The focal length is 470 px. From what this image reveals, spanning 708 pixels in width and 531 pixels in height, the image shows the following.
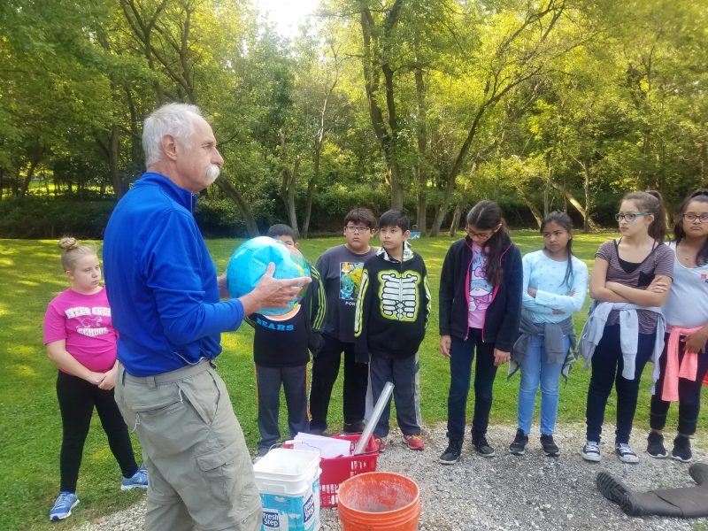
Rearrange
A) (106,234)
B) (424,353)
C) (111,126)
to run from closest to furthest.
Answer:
1. (106,234)
2. (424,353)
3. (111,126)

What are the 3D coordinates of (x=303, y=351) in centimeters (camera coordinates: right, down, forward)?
(-40, 69, 374)

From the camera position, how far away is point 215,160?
84.4 inches

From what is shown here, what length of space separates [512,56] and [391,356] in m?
18.2

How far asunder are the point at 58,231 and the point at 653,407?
1021 inches

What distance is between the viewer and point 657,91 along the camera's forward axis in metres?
24.0

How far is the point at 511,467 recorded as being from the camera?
12.6ft

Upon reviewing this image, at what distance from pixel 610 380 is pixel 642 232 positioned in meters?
1.28

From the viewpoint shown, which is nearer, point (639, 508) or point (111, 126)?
point (639, 508)

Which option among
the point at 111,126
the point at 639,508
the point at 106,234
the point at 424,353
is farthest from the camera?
the point at 111,126

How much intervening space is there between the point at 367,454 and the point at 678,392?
2.80m

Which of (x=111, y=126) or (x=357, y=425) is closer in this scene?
(x=357, y=425)

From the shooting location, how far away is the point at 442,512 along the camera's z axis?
129 inches

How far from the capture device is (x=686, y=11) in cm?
1855

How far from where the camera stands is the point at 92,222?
22.8 metres

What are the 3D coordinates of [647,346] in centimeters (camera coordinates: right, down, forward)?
(240, 66, 386)

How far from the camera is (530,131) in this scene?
85.6ft

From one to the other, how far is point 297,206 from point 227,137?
8.91m

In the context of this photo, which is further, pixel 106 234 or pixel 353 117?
pixel 353 117

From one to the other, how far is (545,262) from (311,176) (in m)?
22.0

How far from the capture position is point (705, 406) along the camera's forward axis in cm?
505

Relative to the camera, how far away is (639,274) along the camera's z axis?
12.6 ft

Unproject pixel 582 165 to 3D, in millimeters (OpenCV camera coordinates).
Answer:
(12854, -5644, 26438)
